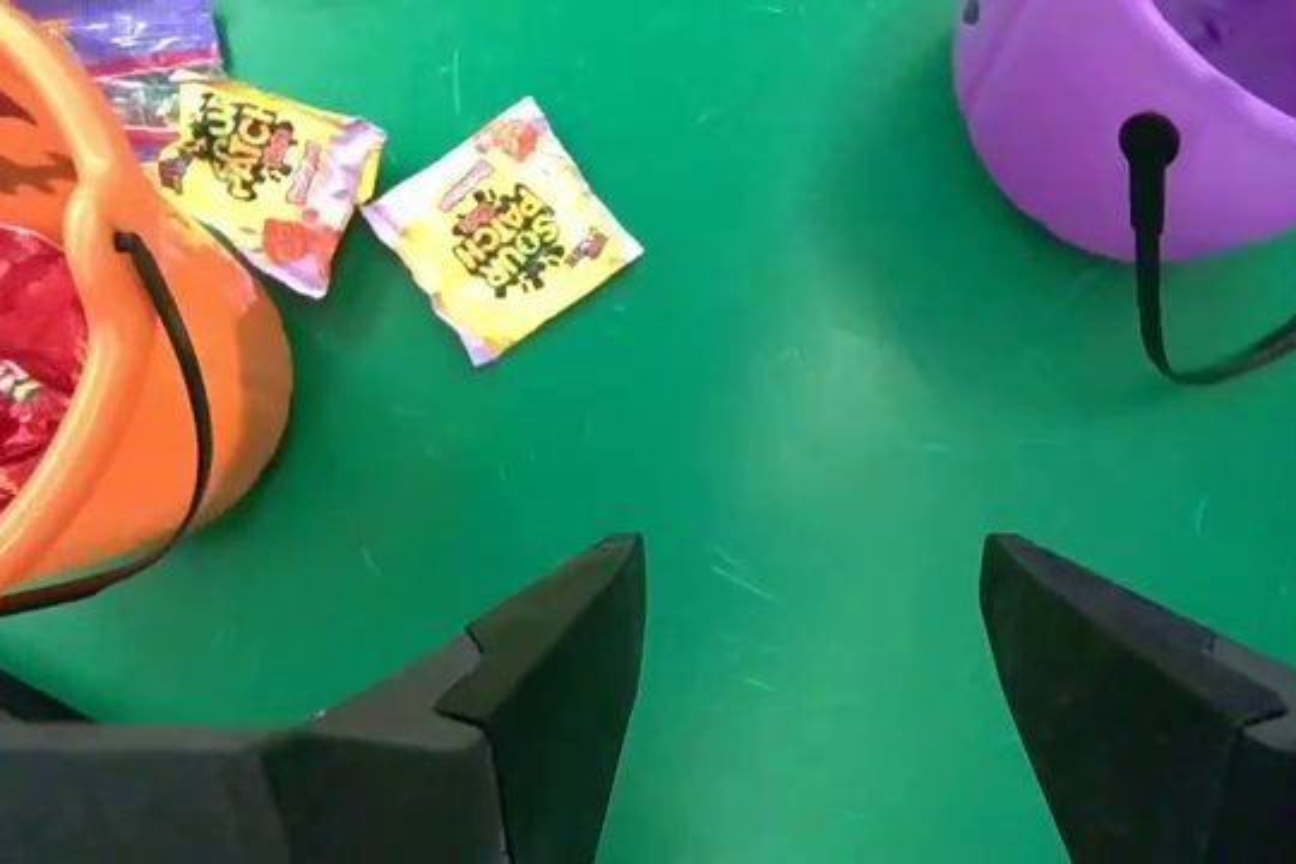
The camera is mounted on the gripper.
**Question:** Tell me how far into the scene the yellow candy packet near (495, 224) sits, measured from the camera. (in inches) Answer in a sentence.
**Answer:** The distance between the lens and the yellow candy packet near (495, 224) is 11.7 in.

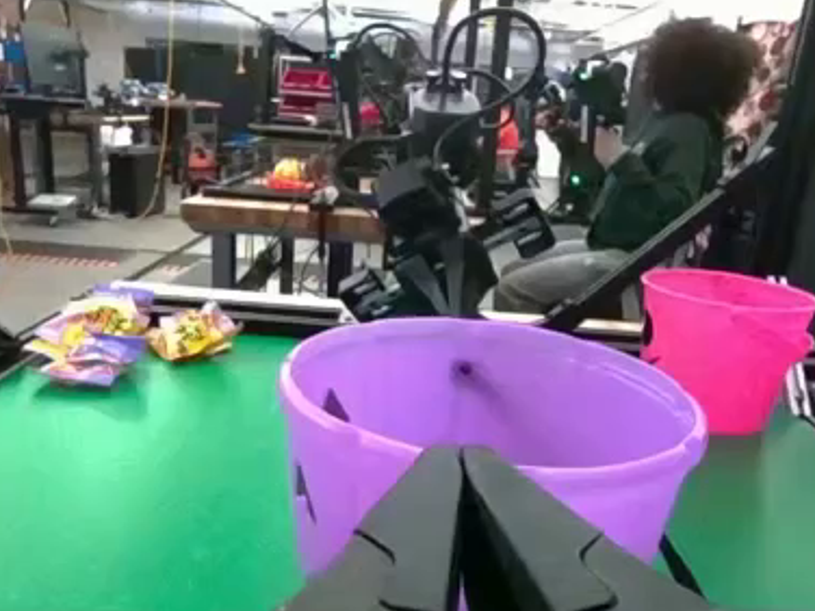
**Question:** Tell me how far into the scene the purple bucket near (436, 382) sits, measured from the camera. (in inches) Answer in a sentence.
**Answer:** The distance between the lens and the purple bucket near (436, 382) is 15.1 in.

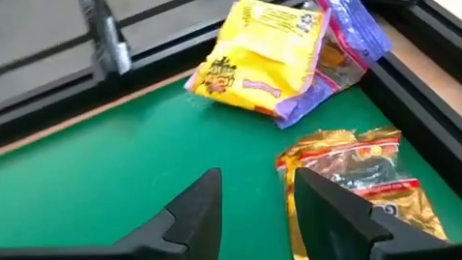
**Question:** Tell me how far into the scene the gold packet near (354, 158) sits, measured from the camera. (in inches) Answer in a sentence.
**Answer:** The distance between the lens and the gold packet near (354, 158) is 6.4 in.

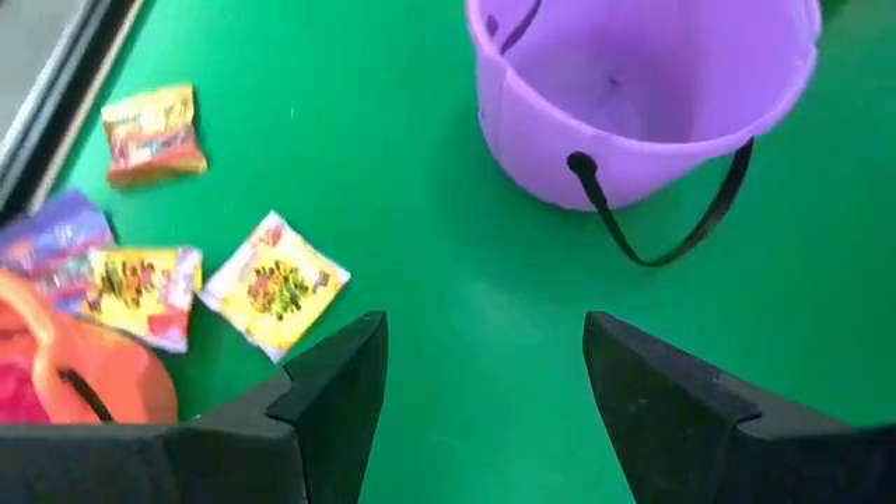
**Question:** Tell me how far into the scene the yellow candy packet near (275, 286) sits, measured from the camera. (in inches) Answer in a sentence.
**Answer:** The distance between the lens and the yellow candy packet near (275, 286) is 12.6 in.

